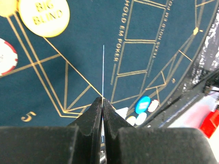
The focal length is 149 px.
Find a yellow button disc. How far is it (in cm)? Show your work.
Position in the image: (44, 15)
Edge pixels: (21, 18), (69, 18)
Size in pixels = 69 - 21 = 48 px
Physical size ~ 5.0 cm
Distance from the camera = focal length * physical size / size in pixels = 149 * 5.0 / 48 = 15.5 cm
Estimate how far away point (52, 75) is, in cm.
19.4
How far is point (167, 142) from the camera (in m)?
0.031
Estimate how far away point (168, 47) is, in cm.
33.6
